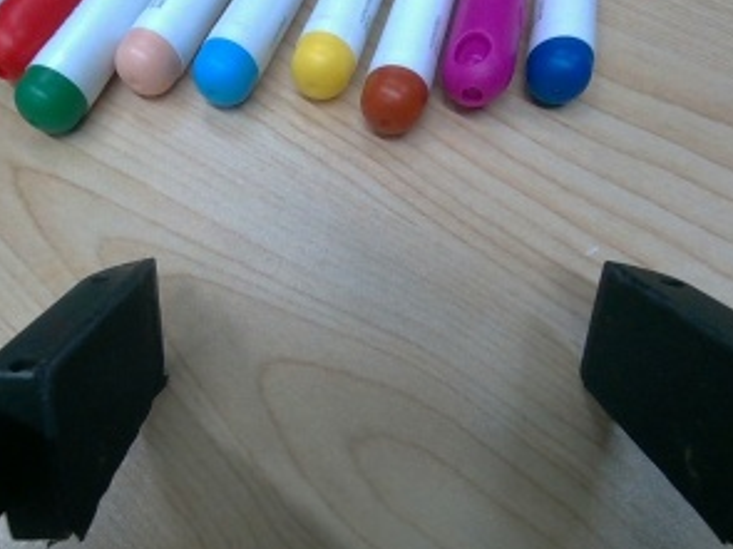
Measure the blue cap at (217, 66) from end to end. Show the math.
Physical size ~ 1.4 cm
Edges: (201, 50), (247, 95)
Apparent size = sqrt((247 - 201)**2 + (95 - 50)**2) = 64 px
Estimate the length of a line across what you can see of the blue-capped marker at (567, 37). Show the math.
Physical size ~ 1.4 cm
Edges: (534, 36), (596, 39)
Apparent size = sqrt((596 - 534)**2 + (39 - 36)**2) = 62 px
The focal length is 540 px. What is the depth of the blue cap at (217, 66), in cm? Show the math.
Distance = focal length * physical size / apparent size = 540 * 1.4 / 64 = 11.8 cm
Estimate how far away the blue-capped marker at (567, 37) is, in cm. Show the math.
Distance = focal length * physical size / apparent size = 540 * 1.4 / 62 = 12.2 cm
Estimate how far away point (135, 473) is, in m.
0.094
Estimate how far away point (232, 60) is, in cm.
12.3
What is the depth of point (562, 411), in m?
0.099
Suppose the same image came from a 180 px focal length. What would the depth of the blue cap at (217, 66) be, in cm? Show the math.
Distance = focal length * physical size / apparent size = 180 * 1.4 / 64 = 3.9 cm
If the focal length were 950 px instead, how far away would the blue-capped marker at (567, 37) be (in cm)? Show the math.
Distance = focal length * physical size / apparent size = 950 * 1.4 / 62 = 21.5 cm
